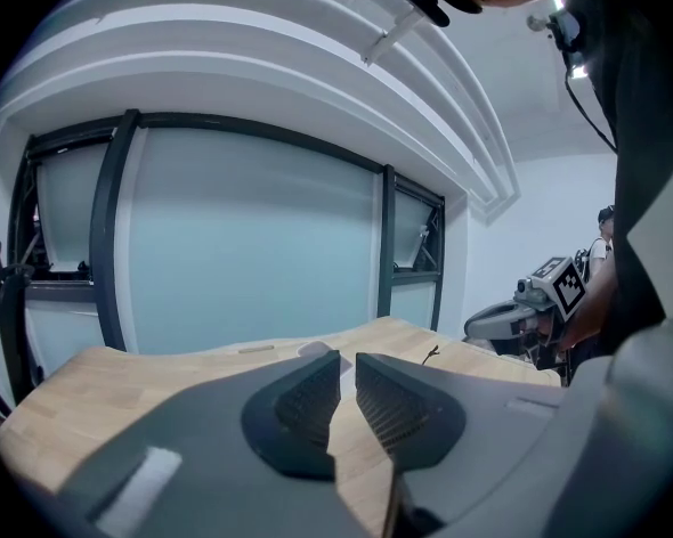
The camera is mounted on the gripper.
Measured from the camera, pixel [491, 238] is 1.959 m away.
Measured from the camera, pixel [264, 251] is 0.932 m away.
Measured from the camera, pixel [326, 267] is 1.142 m away.
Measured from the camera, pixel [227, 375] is 0.390 m away.
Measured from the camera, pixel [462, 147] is 1.134 m away.
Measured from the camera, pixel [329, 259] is 1.145 m away.
